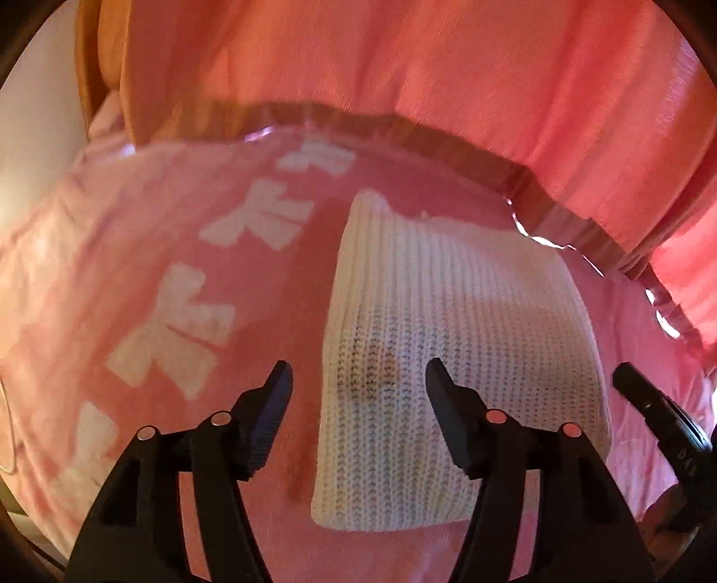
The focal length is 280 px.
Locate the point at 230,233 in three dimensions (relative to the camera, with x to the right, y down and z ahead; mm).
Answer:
(-131, -63, 262)

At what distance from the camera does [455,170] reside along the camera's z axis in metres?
0.39

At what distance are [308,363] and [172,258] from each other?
0.571 feet

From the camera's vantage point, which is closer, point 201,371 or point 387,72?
point 201,371

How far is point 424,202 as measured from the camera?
35.0cm

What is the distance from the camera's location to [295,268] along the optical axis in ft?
0.84

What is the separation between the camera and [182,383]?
0.588ft

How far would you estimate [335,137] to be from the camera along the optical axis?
1.198ft

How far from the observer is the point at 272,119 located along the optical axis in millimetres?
326

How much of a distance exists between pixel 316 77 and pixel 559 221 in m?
0.40

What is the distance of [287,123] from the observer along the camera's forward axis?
340mm

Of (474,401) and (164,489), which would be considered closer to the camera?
(164,489)

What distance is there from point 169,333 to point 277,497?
15.8 cm

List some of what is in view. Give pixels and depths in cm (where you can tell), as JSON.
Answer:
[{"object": "pink blanket", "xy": [148, 215], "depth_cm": 24.9}, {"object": "white knit cloth", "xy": [448, 337]}]

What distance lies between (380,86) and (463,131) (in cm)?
13.2

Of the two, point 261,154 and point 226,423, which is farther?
point 261,154

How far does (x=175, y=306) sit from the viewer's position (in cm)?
20.9

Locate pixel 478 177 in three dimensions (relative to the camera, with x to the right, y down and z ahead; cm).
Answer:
(19.9, -19.0, 39.1)
